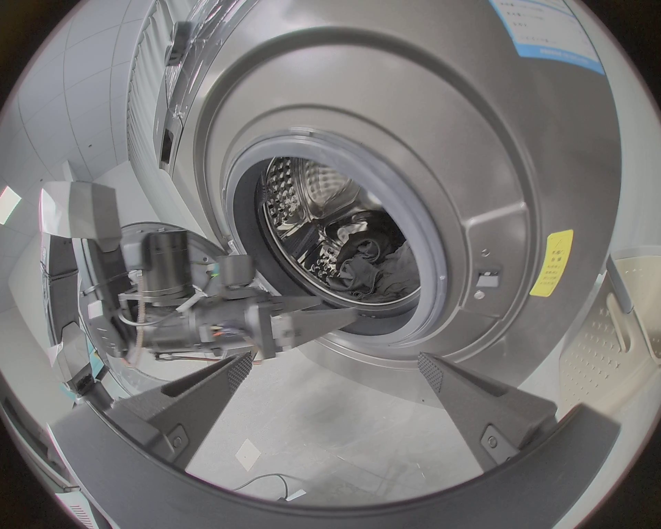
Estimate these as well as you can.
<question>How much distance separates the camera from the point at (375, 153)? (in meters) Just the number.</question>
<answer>0.104</answer>
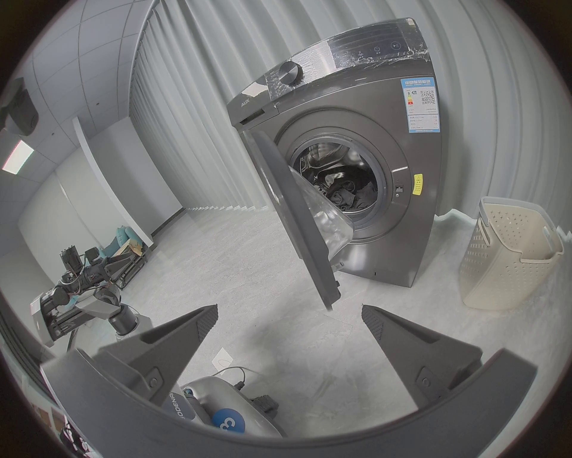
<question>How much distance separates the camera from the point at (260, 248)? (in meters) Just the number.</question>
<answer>1.146</answer>
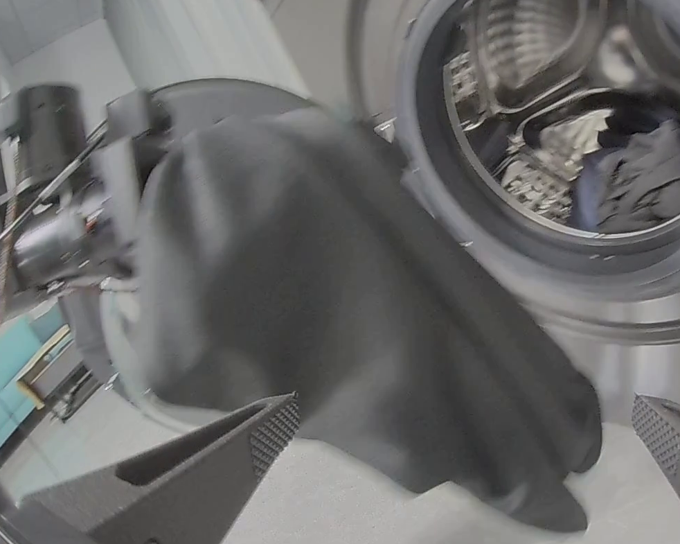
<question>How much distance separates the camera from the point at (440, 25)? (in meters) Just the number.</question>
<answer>0.249</answer>
